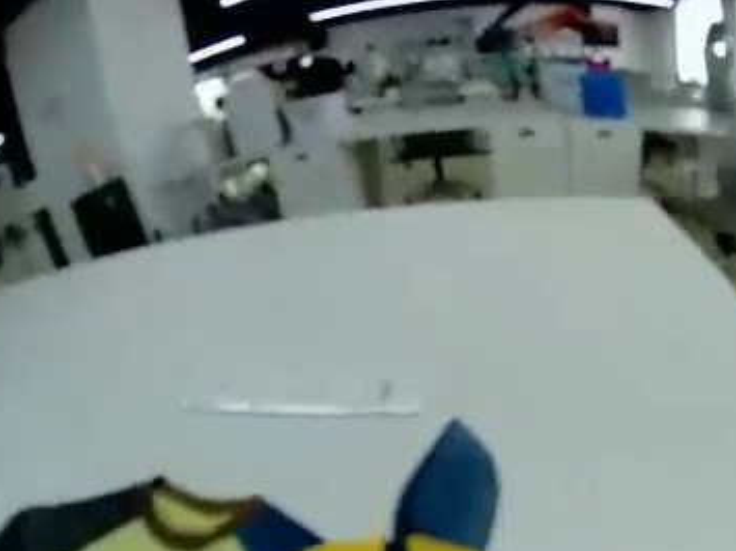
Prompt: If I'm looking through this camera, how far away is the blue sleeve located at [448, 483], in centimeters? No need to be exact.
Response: It's roughly 14 centimeters from the lens.

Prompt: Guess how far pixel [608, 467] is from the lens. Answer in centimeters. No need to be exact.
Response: Pixel [608, 467] sits about 30 centimeters away.

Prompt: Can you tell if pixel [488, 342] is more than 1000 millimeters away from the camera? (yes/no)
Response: no

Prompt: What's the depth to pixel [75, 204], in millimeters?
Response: I'd say 2312 millimeters.

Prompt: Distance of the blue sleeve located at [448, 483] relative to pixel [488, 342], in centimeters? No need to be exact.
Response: The distance is about 36 centimeters.

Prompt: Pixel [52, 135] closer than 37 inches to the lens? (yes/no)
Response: no

